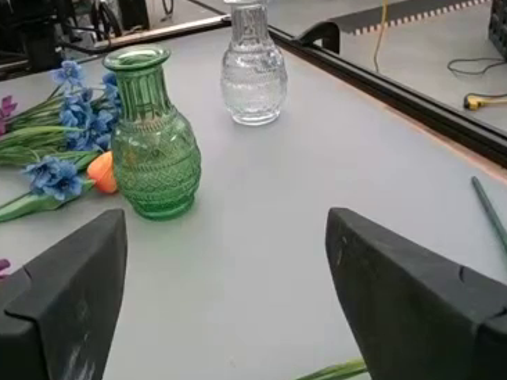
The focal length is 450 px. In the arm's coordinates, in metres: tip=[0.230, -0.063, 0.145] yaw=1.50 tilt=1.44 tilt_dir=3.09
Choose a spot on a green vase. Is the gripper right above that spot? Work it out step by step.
Green vase: at (157, 157)
Spot straight below the gripper: below the picture
Gap right in the picture ≈ -0.046 m
Gap up in the picture ≈ 0.207 m
Picture right, in the arm's axes = (cos(yaw), sin(yaw)) = (cos(1.50), sin(1.50)) = (0.071, 0.997)
Picture up, in the arm's axes = (-sin(yaw), cos(yaw)) = (-0.997, 0.071)
Move = gap right × picture right + gap up × picture up = -0.046 × (0.071, 0.997) + 0.207 × (-0.997, 0.071) = (-0.210, -0.031) m
New position = tip + move = (0.230, -0.063) + (-0.210, -0.031) = (0.020, -0.094) m
Length of the move = √((-0.210)² + (-0.031)²) = 0.212 m
Lined up (within 0.02 m)? 0.212 ≥ 0.02, so no
